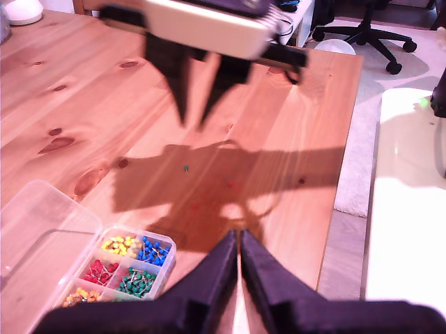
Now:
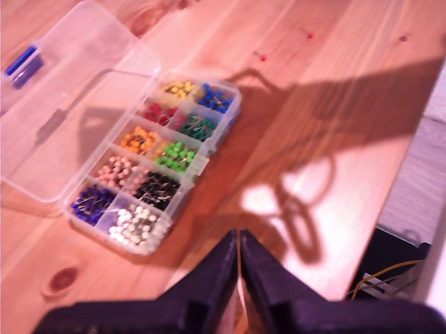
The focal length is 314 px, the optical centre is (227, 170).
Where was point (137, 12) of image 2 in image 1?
[82, 173]
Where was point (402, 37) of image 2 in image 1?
[301, 181]
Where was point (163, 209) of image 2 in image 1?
out of view
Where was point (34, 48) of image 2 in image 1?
out of view
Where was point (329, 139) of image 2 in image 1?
hidden
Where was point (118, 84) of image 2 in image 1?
[61, 243]
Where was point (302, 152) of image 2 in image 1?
hidden
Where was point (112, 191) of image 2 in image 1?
out of view
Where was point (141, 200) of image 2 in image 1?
out of view
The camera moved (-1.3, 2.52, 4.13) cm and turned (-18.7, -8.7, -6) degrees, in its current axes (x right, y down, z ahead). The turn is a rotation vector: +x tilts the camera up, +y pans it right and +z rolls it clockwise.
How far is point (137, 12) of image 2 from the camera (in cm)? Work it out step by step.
Match in image 1: (82, 173)
Lens distortion: small
With the camera's turn undone = (82, 173) rotated by (18.7, 8.7, 6) degrees = (136, 57)
Parallax in y = 57 - 12 = 45 px
Pixels from centre = 57 - 170 = -113 px
Depth = (focal length * move down - pixels from centre * move ahead) / parallax = (314 * 2.52 - (-113) * 4.13) / 45 = (791.28 - (-466.69)) / 45 = 1257.97 / 45 = 28.0 cm
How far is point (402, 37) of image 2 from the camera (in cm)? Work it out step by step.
Match in image 1: (301, 181)
Lens distortion: small
With the camera's turn undone = (301, 181) rotated by (18.7, 8.7, 6) degrees = (362, 85)
Parallax in y = 85 - 37 = 48 px
Pixels from centre = 85 - 170 = -85 px
Depth = (focal length * move down - pixels from centre * move ahead) / parallax = (314 * 2.52 - (-85) * 4.13) / 48 = (791.28 - (-351.05)) / 48 = 1142.33 / 48 = 23.8 cm
